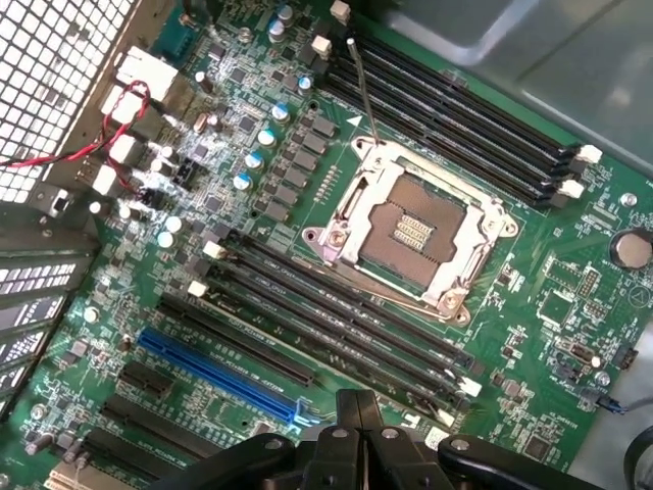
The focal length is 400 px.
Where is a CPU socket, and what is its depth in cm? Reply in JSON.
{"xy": [409, 219], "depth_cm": 21.8}
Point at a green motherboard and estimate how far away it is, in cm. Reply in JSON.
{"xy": [547, 334], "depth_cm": 22.2}
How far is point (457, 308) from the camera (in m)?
0.215
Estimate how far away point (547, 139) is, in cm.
21.5
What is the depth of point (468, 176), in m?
0.220
